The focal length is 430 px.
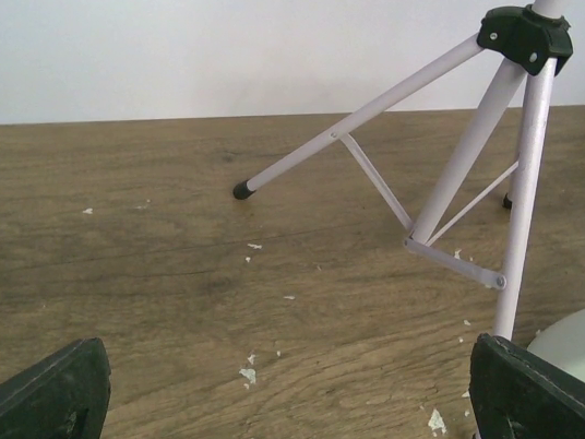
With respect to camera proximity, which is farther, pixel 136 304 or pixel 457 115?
pixel 457 115

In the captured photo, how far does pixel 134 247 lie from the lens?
43.7 centimetres

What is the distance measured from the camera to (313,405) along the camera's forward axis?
1.179 feet

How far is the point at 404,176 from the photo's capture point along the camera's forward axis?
0.580 m

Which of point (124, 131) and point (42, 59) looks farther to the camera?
point (124, 131)

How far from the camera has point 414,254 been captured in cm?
48.9

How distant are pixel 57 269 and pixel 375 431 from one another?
12.74 inches

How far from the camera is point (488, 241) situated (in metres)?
0.521

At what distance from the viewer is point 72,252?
1.380 feet

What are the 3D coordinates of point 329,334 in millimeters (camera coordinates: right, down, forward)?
(34, 108, 405)

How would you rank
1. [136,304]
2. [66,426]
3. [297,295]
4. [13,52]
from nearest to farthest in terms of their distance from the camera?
[66,426] → [136,304] → [297,295] → [13,52]

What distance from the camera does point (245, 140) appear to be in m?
0.581

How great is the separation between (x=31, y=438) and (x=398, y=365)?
369 mm

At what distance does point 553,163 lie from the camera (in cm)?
65.7

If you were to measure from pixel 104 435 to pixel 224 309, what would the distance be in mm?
138

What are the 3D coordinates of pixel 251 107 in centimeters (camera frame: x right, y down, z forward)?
(-5.9, -16.2, 61.5)

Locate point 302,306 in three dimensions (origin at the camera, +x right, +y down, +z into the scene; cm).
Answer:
(1.0, 8.5, 42.2)

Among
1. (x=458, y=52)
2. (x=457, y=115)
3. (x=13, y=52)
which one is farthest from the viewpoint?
(x=457, y=115)

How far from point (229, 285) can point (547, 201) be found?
1.497 ft

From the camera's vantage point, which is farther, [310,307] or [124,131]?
[124,131]

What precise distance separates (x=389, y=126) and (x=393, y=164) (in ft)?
0.303

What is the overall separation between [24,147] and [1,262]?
173 millimetres

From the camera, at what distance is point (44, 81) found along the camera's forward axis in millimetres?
506
